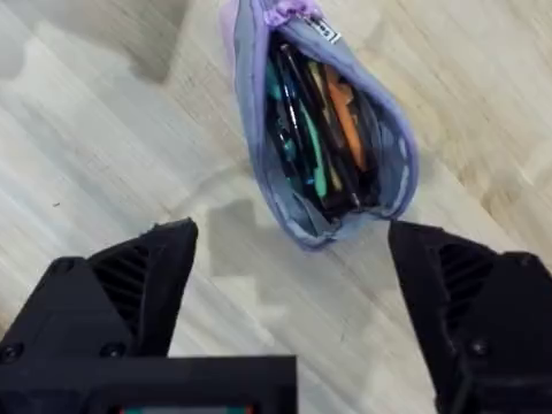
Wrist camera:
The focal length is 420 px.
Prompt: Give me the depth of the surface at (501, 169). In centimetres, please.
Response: around 38.4 centimeters

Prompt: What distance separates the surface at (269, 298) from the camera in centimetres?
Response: around 39.7 centimeters

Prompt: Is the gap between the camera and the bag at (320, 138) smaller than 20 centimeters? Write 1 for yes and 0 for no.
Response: 0

